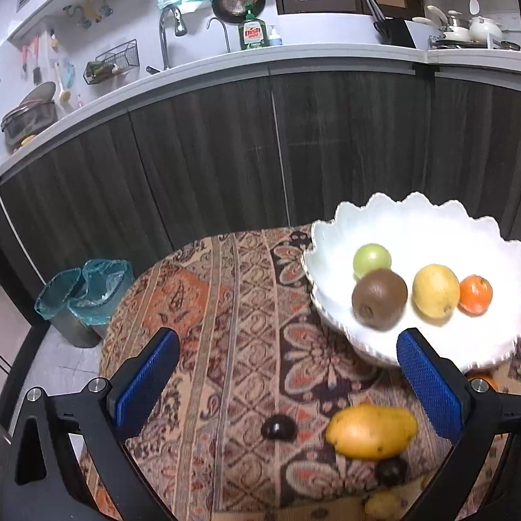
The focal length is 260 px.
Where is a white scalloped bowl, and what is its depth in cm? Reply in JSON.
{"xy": [421, 233], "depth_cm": 35.2}
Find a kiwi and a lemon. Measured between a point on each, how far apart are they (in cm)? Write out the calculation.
Kiwi: pixel (380, 295), depth: about 24.3 cm
Lemon: pixel (435, 283), depth: about 23.5 cm
Difference in the image plane: about 5.9 cm
Depth difference = 24.3 - 23.5 = 0.8 cm
Distance = sqrt(difference in the image plane^2 + depth difference^2) = sqrt(5.9^2 + 0.8^2) = 6.0 cm
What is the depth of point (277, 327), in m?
0.286
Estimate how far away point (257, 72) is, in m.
0.534
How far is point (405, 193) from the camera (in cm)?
75.5
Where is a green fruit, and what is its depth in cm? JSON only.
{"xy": [371, 256], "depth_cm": 29.0}
